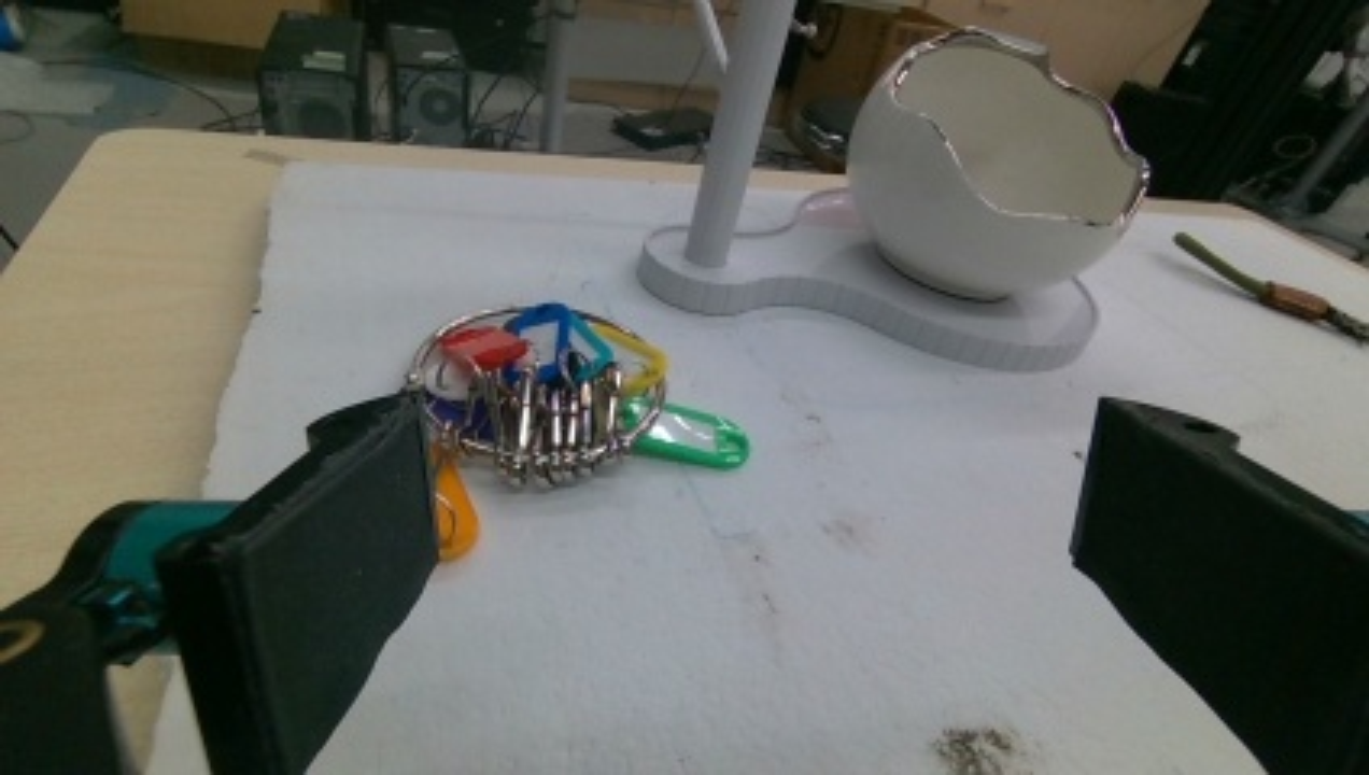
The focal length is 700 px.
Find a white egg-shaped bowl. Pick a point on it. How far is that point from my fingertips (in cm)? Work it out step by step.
Where the fingertips would meet: pixel (744, 434), depth ~ 11.4 cm
White egg-shaped bowl: pixel (996, 172), depth ~ 38.5 cm
Ahead = object depth - fingertip depth = 38.5 - 11.4 = 27.1 cm
Right of the fingertips ~ 16.2 cm
Down from the fingertips ~ -12.6 cm
Distance = sqrt(ahead**2 + right**2 + down**2) = sqrt(27.1**2 + 16.2**2 + (-12.6)**2) = 34.0 cm
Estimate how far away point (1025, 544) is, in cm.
24.2
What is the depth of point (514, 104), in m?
2.182
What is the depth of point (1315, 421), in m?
0.364
